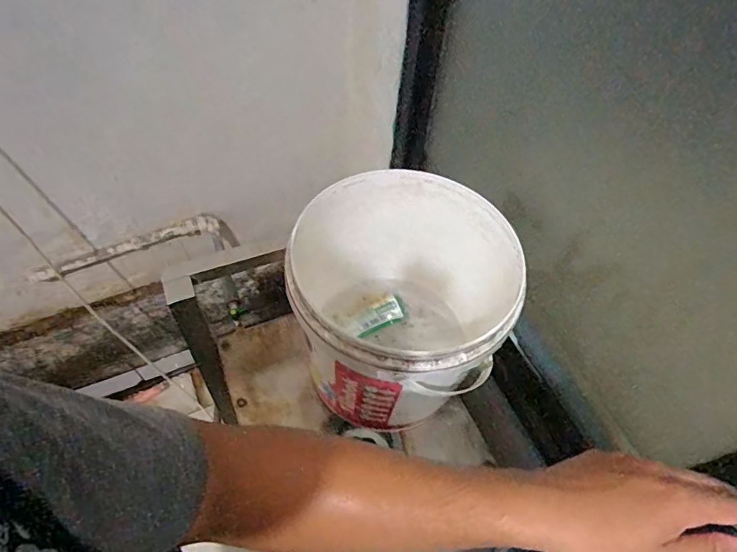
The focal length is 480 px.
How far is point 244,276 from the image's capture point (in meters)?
1.303

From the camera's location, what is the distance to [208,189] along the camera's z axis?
44.18 inches

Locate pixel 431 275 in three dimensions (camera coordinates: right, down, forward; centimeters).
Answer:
(10.8, -0.1, 83.6)

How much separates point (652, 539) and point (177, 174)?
40.36 inches

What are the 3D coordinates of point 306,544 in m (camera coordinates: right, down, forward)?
(-0.045, 0.196, 0.348)

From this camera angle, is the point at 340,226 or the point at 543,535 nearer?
the point at 543,535

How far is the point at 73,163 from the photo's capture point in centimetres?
89.9

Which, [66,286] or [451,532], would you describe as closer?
[451,532]

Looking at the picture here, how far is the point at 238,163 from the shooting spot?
43.56 inches

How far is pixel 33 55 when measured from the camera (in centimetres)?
71.1

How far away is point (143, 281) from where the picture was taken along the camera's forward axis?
1211mm

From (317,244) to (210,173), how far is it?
453mm

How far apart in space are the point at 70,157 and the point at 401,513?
2.929ft

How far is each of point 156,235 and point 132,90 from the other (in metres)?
0.368

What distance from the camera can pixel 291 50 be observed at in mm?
996

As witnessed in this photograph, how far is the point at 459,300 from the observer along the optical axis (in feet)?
2.672

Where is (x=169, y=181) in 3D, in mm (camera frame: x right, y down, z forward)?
(-436, -208, 1041)

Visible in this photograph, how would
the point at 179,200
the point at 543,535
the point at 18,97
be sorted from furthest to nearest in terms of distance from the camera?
the point at 179,200
the point at 18,97
the point at 543,535

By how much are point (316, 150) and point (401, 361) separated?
0.754 m

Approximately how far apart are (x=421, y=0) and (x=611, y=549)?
0.758 meters

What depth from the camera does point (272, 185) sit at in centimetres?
117.5

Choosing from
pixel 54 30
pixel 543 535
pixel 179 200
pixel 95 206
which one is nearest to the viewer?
pixel 543 535

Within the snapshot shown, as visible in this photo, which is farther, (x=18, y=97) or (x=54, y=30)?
(x=18, y=97)
